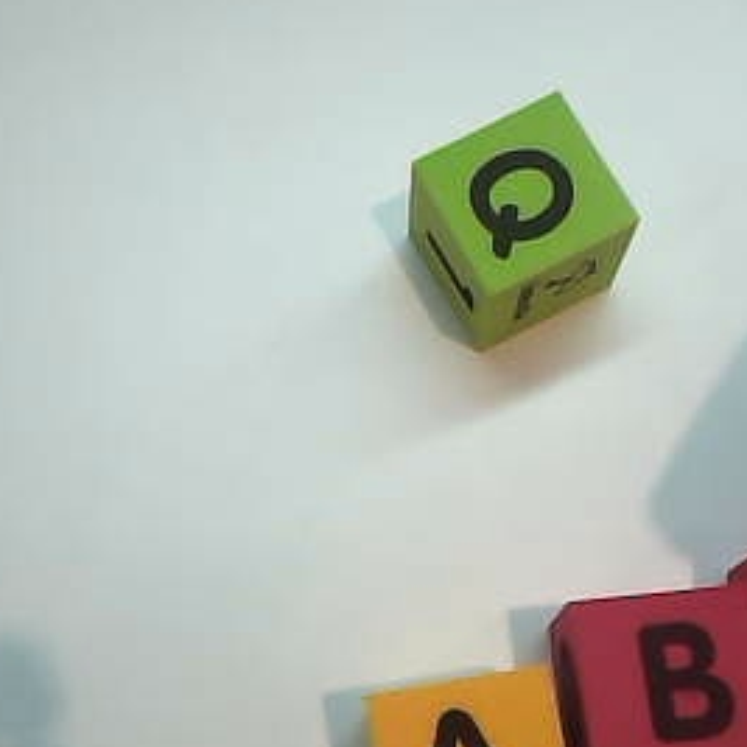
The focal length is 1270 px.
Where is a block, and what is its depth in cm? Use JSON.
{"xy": [524, 219], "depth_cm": 37.8}
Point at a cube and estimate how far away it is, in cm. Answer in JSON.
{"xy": [670, 700], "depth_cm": 33.7}
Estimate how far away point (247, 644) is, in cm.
39.2
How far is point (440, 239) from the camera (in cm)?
39.5
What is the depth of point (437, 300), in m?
0.425
